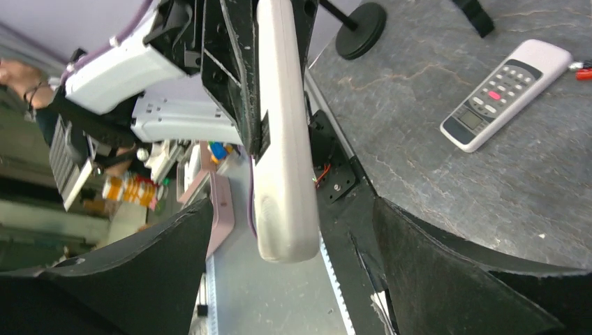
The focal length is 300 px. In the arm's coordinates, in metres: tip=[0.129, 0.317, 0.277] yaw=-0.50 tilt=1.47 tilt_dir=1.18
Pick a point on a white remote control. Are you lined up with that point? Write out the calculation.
White remote control: pixel (539, 61)
Spot straight below the gripper: (291, 203)
Error right in the picture: about 0.114 m
Error up in the picture: about 0.193 m
Picture right, in the arm's axes = (cos(yaw), sin(yaw)) = (cos(-0.50), sin(-0.50)) = (0.878, -0.479)
Picture up, in the arm's axes = (-sin(yaw), cos(yaw)) = (0.479, 0.878)
Move = error right * picture right + error up * picture up = 0.114 * (0.878, -0.479) + 0.193 * (0.479, 0.878) = (0.193, 0.115) m
New position = tip + move = (0.129, 0.317) + (0.193, 0.115) = (0.322, 0.432) m
Distance to move = sqrt(0.193^2 + 0.115^2) = 0.225 m
Lined up (within 0.02 m)? 0.225 >= 0.02, so no
